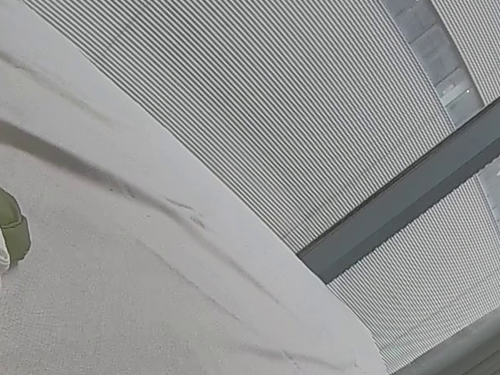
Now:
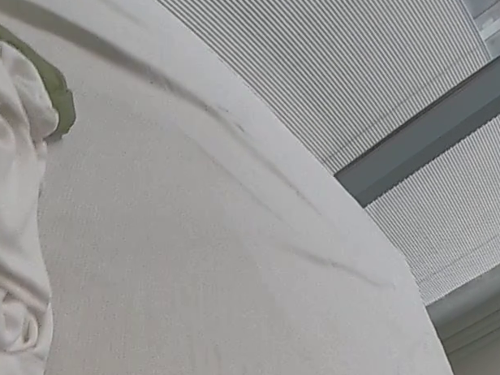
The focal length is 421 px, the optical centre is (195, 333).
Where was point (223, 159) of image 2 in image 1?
[180, 262]
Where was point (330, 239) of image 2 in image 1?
[289, 327]
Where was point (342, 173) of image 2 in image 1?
[309, 249]
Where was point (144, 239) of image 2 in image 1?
[95, 363]
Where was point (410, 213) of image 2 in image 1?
[379, 282]
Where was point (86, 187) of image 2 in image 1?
[39, 315]
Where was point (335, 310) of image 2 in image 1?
out of view
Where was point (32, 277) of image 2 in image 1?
out of view
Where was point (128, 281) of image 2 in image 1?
out of view
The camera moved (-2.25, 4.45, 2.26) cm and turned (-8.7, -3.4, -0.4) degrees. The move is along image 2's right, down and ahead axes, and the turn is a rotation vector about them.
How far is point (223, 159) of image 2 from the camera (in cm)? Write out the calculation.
Match in image 1: (180, 262)
Lens distortion: too large to triangulate
Depth ≈ 51.6 cm
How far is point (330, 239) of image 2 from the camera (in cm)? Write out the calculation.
Match in image 1: (289, 327)
Lens distortion: too large to triangulate
Depth ≈ 71.9 cm
